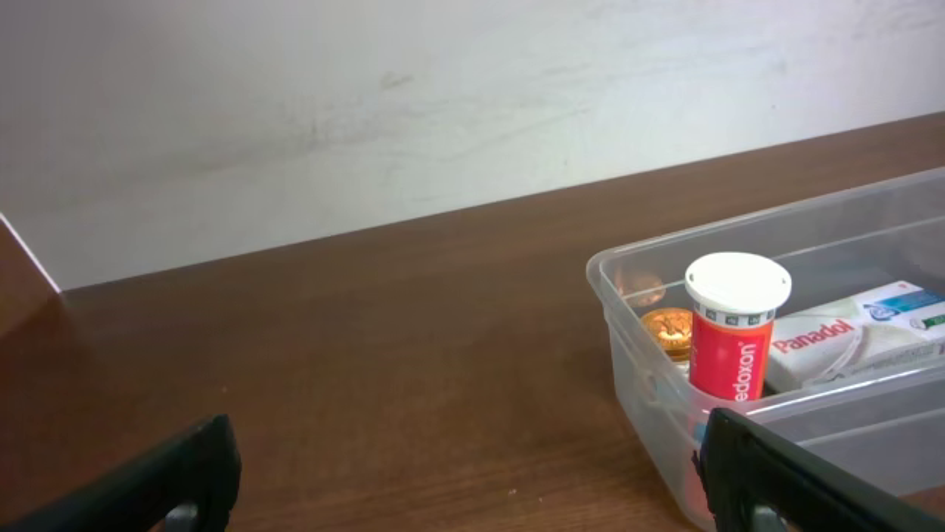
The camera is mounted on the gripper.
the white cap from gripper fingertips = 13 cm
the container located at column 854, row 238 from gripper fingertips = 32 cm
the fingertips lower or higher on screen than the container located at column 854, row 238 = lower
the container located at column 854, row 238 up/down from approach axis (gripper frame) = down 4 cm
